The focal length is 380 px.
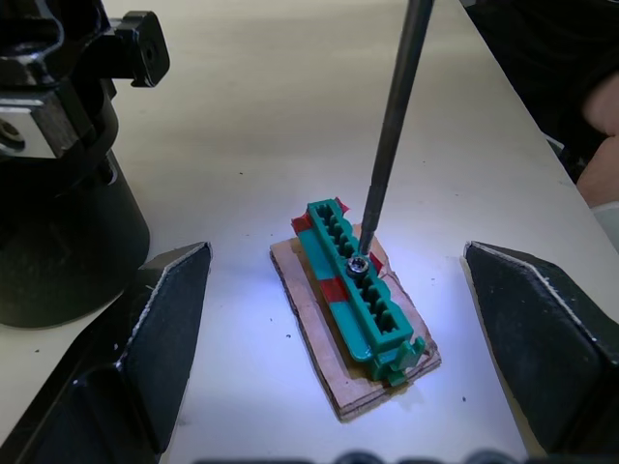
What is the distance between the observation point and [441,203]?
12.7 centimetres

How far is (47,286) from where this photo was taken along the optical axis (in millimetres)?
89

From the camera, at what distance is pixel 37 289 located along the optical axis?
0.289 ft

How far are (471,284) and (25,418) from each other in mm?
102

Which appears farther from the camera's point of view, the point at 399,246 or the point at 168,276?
the point at 399,246

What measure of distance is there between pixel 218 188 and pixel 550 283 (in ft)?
0.337

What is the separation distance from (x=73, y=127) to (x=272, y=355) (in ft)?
0.213

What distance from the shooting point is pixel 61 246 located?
0.278ft

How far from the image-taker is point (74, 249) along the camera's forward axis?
0.088m

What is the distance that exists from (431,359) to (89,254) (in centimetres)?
8.7

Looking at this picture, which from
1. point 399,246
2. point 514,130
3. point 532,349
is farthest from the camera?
point 514,130

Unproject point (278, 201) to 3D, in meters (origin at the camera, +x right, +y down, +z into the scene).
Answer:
(-0.011, -0.010, 0.129)

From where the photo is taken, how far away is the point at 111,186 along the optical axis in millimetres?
91

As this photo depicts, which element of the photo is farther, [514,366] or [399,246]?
[399,246]

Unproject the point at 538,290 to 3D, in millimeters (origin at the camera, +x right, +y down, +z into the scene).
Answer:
(43, 11, 71)

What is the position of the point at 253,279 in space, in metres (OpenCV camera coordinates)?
(-0.016, 0.014, 0.109)

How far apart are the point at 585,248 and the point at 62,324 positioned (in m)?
0.151

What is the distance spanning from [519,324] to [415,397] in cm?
2.9

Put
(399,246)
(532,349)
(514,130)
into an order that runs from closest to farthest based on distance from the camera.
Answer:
(532,349) → (399,246) → (514,130)

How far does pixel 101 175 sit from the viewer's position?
0.085 m

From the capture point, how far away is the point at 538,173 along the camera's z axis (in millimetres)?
139

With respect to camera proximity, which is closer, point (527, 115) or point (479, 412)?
point (479, 412)

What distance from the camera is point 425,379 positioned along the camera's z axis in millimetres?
90
